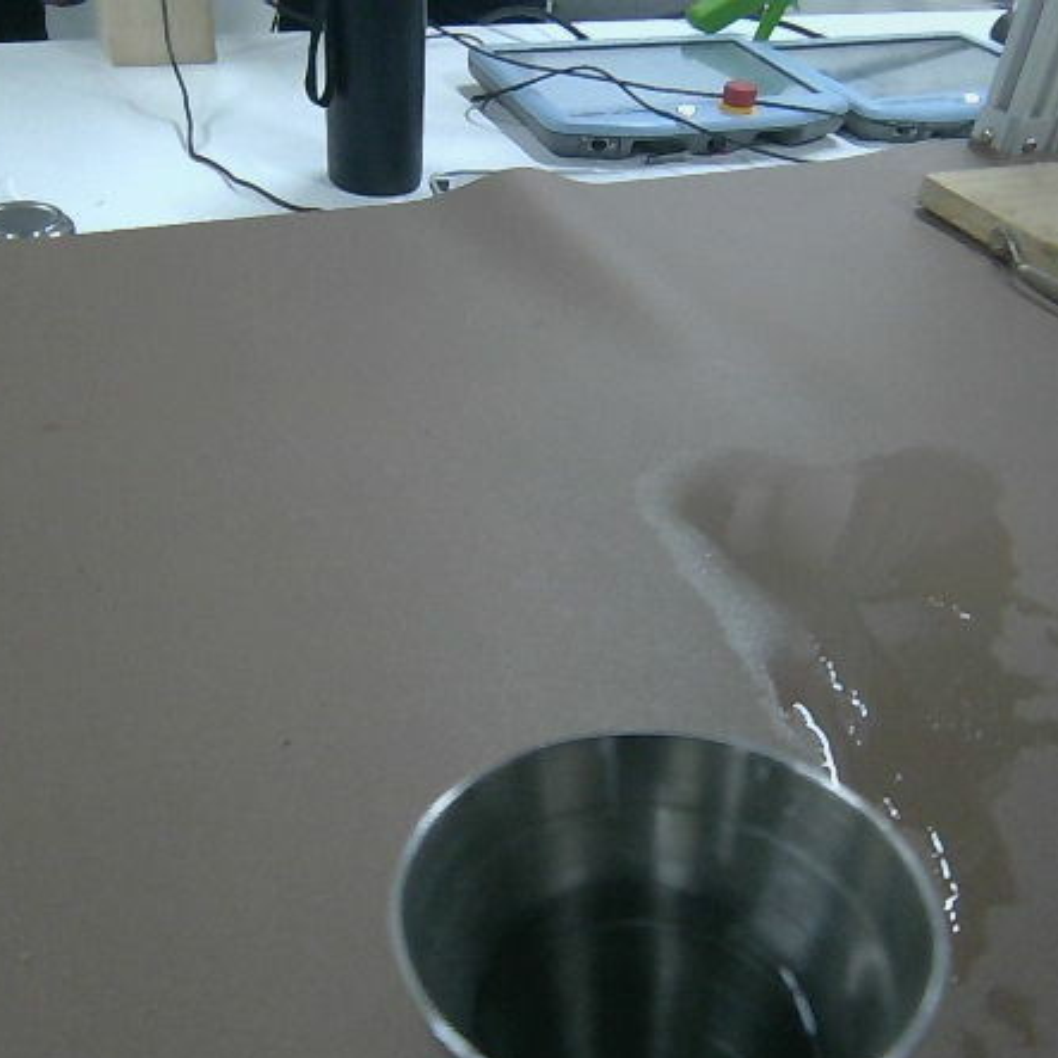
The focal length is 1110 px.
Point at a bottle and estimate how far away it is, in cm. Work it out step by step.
Location: (373, 37)
Edges: (321, 97), (423, 97)
Apparent size = 423 - 321 = 102 px
Physical size: about 7.3 cm
Distance from the camera = focal length * physical size / apparent size = 1110 * 7.3 / 102 = 79.4 cm
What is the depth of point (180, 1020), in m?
0.222
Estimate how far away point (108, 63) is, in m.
1.005
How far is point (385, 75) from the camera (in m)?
0.771
